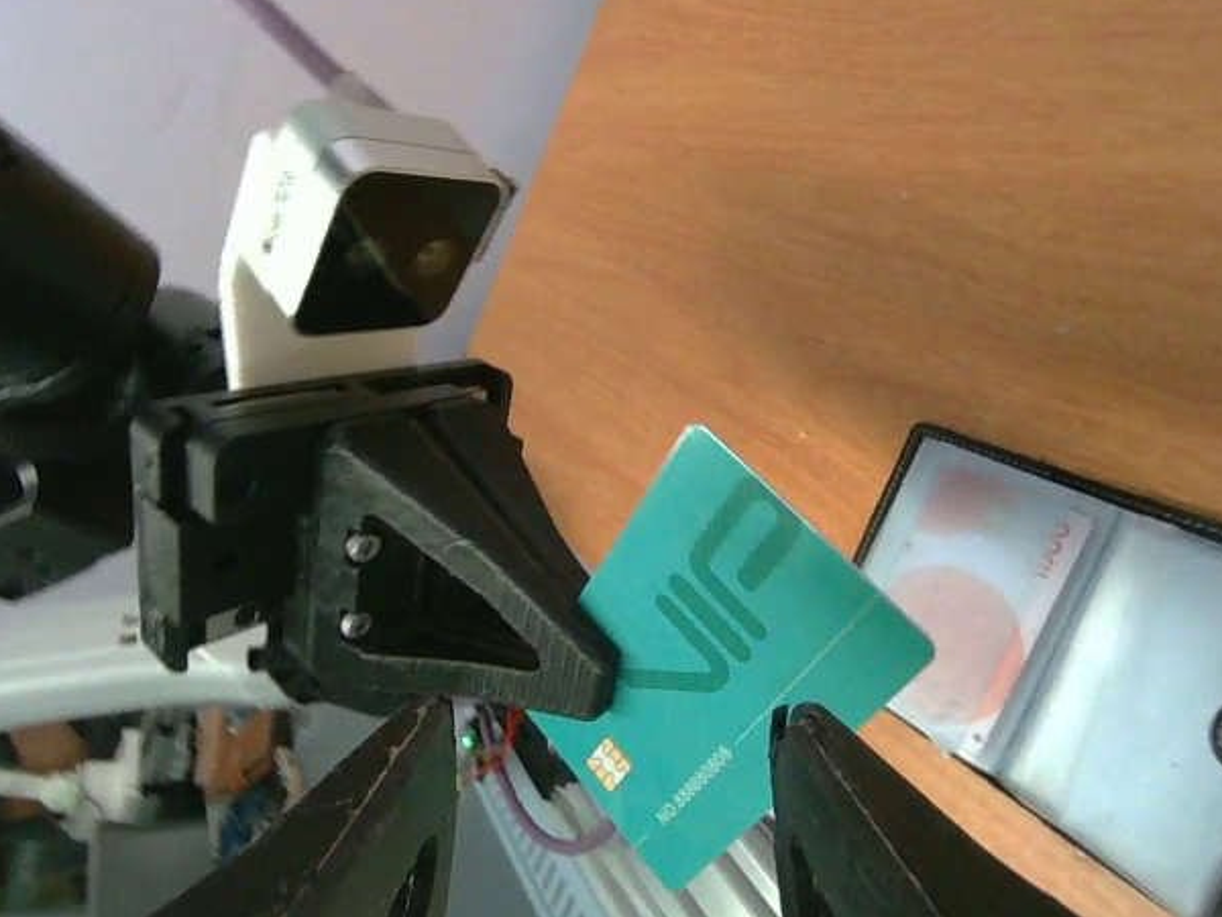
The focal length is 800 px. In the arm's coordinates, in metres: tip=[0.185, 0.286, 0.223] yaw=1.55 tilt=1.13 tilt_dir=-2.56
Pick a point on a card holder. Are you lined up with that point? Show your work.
Card holder: at (1090, 612)
Going straight down, the gripper lands at: (1186, 768)
Offset right in the image: about -0.016 m
Offset up in the image: about 0.044 m
Image right, in the arm's axes = (cos(yaw), sin(yaw)) = (cos(1.55), sin(1.55)) = (0.021, 1.000)
Image up, in the arm's axes = (-sin(yaw), cos(yaw)) = (-1.000, 0.021)
Move = offset right * image right + offset up * image up = -0.016 * (0.021, 1.000) + 0.044 * (-1.000, 0.021) = (-0.044, -0.015) m
Target = tip + move = (0.185, 0.286) + (-0.044, -0.015) = (0.141, 0.271) m
Distance to move = sqrt((-0.044)^2 + (-0.015)^2) = 0.046 m
Lined up (within 0.02 m)? 0.046 >= 0.02, so no
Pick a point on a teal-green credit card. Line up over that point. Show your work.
Teal-green credit card: at (738, 616)
Going straight down, the gripper lands at: (1186, 768)
Offset right in the image: about -0.016 m
Offset up in the image: about 0.023 m
Image right, in the arm's axes = (cos(yaw), sin(yaw)) = (cos(1.55), sin(1.55)) = (0.021, 1.000)
Image up, in the arm's axes = (-sin(yaw), cos(yaw)) = (-1.000, 0.021)
Move = offset right * image right + offset up * image up = -0.016 * (0.021, 1.000) + 0.023 * (-1.000, 0.021) = (-0.023, -0.016) m
Target = tip + move = (0.185, 0.286) + (-0.023, -0.016) = (0.162, 0.270) m
Distance to move = sqrt((-0.023)^2 + (-0.016)^2) = 0.028 m
Lined up before moving (within 0.02 m)? 0.028 >= 0.02, so no
